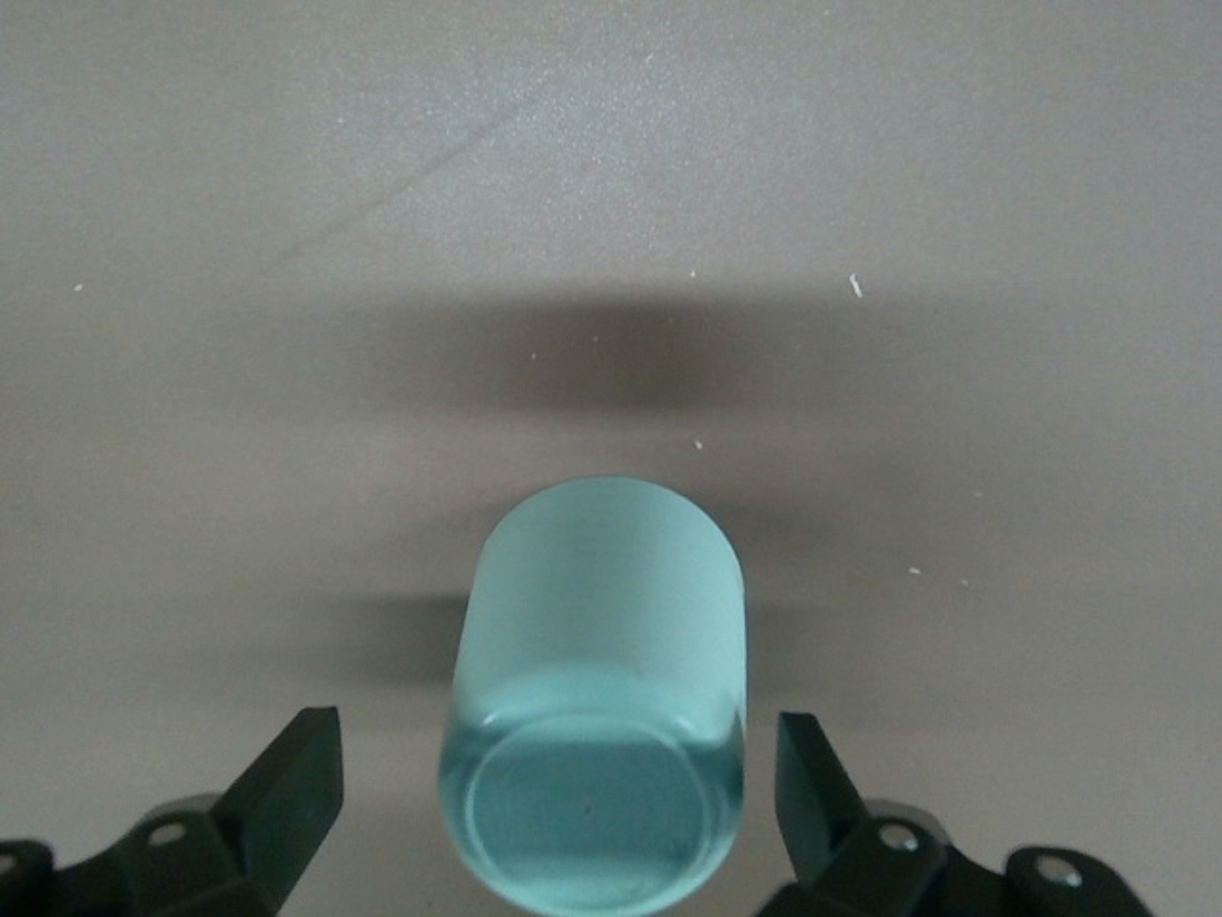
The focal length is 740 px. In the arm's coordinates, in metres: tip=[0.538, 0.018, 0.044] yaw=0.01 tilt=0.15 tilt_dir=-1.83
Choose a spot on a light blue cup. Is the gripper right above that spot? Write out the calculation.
Light blue cup: pixel (592, 755)
Where the gripper would land: (567, 730)
Error right in the picture ~ 0.008 m
Error up in the picture ~ 0.019 m (measured in the arm's xy plane; from this camera angle, the point appears below the landing spot)
Picture right, in the arm's axes = (cos(yaw), sin(yaw)) = (cos(0.01), sin(0.01)) = (1.000, 0.010)
Picture up, in the arm's axes = (-sin(yaw), cos(yaw)) = (-0.010, 1.000)
Move = error right * picture right + error up * picture up = 0.008 * (1.000, 0.010) + 0.019 * (-0.010, 1.000) = (0.008, 0.019) m
Target = tip + move = (0.538, 0.018) + (0.008, 0.019) = (0.546, 0.037) m
Distance to move = sqrt(0.008**2 + 0.019**2) = 0.021 m
Lined up (within 0.02 m)? 0.021 >= 0.02, so no
